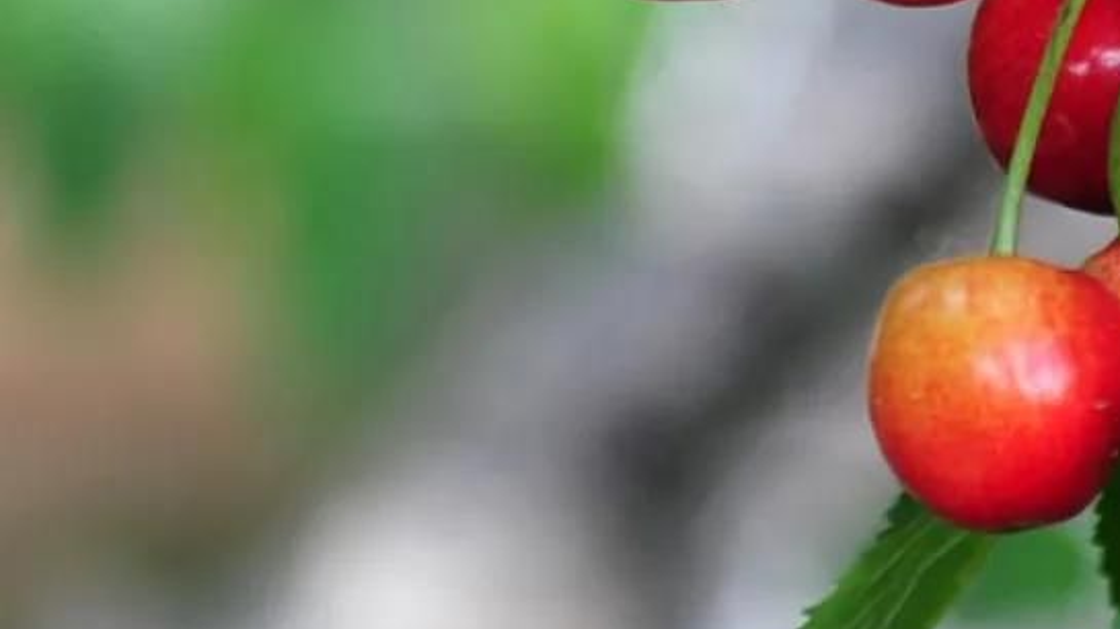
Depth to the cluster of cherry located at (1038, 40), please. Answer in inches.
16.0

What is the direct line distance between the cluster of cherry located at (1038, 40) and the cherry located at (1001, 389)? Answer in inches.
1.6

